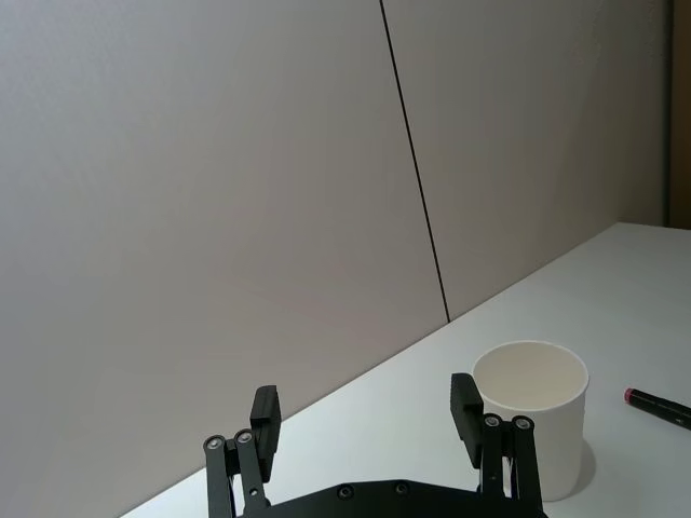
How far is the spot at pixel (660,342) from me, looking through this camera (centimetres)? 48.7 centimetres
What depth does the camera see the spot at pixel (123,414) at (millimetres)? 439 millimetres
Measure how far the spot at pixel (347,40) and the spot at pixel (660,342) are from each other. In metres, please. 0.500 metres
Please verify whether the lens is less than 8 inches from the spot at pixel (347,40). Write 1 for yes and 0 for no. 0
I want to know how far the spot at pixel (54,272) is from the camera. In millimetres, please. 386 millimetres
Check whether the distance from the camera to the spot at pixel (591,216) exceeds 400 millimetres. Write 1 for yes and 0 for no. 1
